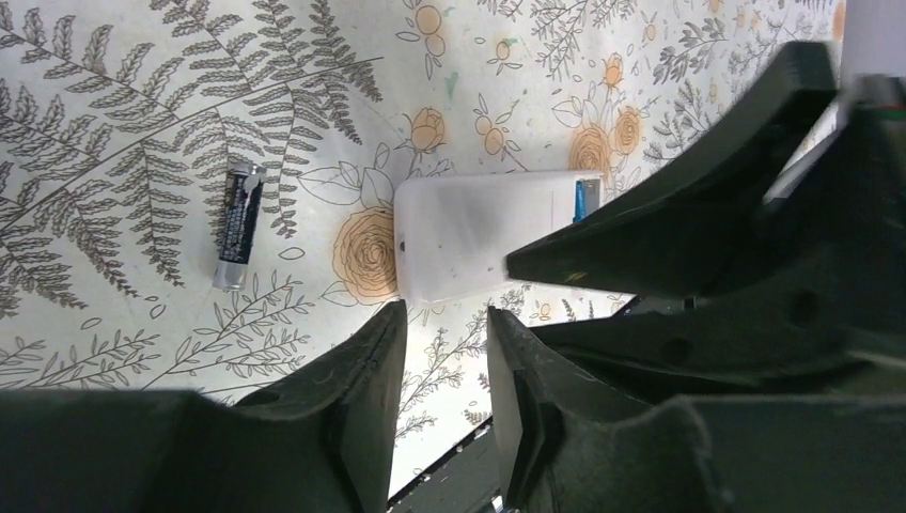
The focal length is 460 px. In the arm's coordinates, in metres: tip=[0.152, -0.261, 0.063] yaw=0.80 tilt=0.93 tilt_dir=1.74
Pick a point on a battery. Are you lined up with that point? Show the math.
Battery: pixel (247, 173)
Spot straight below the gripper: (367, 288)
Error right in the picture ~ -0.046 m
Error up in the picture ~ 0.046 m
Picture right, in the arm's axes = (cos(yaw), sin(yaw)) = (cos(0.80), sin(0.80)) = (0.697, 0.717)
Picture up, in the arm's axes = (-sin(yaw), cos(yaw)) = (-0.717, 0.697)
Move = error right * picture right + error up * picture up = -0.046 * (0.697, 0.717) + 0.046 * (-0.717, 0.697) = (-0.065, -0.001) m
New position = tip + move = (0.152, -0.261) + (-0.065, -0.001) = (0.087, -0.262) m
Distance to move = sqrt((-0.065)**2 + (-0.001)**2) = 0.065 m
Lined up (within 0.02 m)? 0.065 >= 0.02, so no
